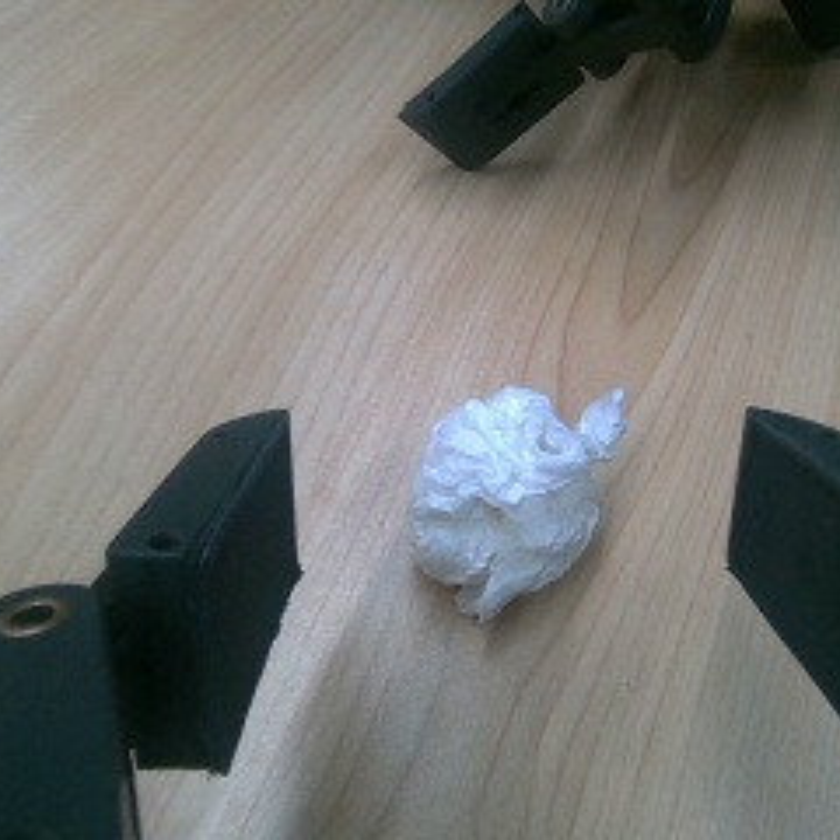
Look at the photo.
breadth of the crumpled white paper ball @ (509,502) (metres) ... 0.033
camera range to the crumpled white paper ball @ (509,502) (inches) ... 4.6
